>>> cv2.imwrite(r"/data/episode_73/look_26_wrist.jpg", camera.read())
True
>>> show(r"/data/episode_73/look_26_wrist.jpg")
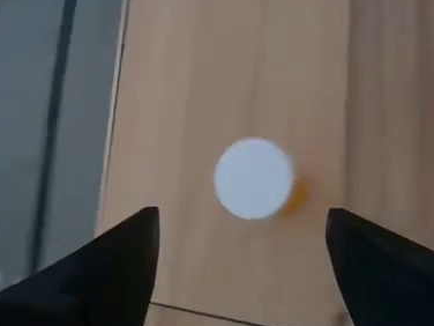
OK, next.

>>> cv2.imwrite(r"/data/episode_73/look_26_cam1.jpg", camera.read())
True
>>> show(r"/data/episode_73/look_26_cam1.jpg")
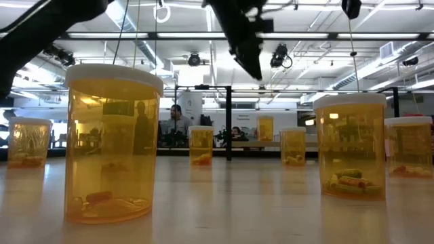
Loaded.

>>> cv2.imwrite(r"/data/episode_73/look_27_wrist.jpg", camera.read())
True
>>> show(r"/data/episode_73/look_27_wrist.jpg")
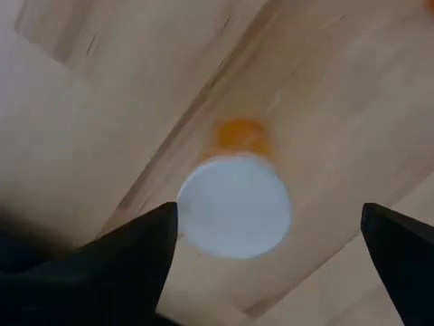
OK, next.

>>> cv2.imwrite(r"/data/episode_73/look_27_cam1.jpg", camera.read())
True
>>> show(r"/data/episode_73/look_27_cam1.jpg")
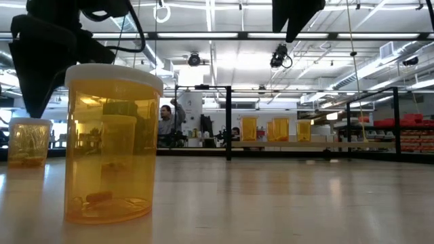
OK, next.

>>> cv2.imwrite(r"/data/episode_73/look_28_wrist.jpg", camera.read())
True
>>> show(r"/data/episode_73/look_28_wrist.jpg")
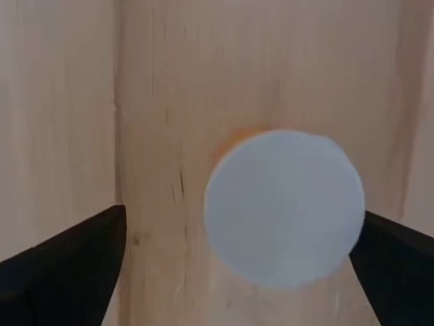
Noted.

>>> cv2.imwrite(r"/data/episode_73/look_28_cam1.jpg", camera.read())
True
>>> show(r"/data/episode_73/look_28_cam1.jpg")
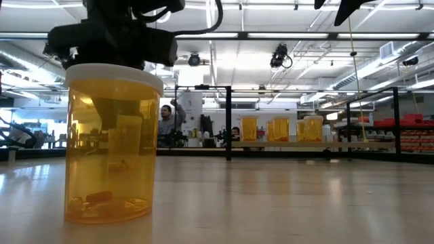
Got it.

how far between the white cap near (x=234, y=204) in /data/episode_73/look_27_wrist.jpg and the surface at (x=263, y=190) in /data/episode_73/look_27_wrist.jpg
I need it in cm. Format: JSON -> {"result_cm": 1.3}
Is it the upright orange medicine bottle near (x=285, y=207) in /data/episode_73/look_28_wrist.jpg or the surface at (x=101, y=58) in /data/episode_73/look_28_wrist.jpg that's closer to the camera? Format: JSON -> {"result": "upright orange medicine bottle near (x=285, y=207) in /data/episode_73/look_28_wrist.jpg"}
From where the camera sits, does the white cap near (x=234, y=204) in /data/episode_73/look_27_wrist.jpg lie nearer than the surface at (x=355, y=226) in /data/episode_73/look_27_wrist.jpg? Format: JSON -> {"result": true}
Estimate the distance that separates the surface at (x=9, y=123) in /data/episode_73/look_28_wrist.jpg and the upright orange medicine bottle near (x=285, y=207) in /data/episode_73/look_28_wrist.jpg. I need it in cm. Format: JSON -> {"result_cm": 13.2}
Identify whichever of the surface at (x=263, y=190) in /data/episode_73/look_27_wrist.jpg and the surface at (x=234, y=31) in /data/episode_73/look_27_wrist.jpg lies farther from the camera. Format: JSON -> {"result": "surface at (x=234, y=31) in /data/episode_73/look_27_wrist.jpg"}
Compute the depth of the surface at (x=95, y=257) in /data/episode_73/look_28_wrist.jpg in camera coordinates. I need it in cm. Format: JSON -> {"result_cm": 8.0}
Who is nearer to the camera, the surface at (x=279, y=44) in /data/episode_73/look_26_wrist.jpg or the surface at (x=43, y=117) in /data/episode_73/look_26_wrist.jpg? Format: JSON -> {"result": "surface at (x=279, y=44) in /data/episode_73/look_26_wrist.jpg"}
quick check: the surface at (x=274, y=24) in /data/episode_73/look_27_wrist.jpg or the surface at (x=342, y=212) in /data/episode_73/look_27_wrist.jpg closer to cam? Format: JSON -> {"result": "surface at (x=274, y=24) in /data/episode_73/look_27_wrist.jpg"}
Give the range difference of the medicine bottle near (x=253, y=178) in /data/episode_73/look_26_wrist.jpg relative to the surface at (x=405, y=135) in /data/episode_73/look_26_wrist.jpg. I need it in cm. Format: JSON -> {"result_cm": -7.5}
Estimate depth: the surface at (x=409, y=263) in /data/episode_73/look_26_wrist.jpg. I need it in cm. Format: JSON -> {"result_cm": 7.2}
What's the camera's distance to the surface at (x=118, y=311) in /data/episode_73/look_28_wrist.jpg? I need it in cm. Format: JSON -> {"result_cm": 17.0}
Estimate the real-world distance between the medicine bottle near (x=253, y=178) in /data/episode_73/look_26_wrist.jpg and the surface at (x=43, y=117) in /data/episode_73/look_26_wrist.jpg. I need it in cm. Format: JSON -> {"result_cm": 161.2}
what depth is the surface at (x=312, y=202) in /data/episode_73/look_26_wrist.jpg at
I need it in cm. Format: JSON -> {"result_cm": 25.7}
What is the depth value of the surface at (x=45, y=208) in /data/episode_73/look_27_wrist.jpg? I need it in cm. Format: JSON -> {"result_cm": 20.8}
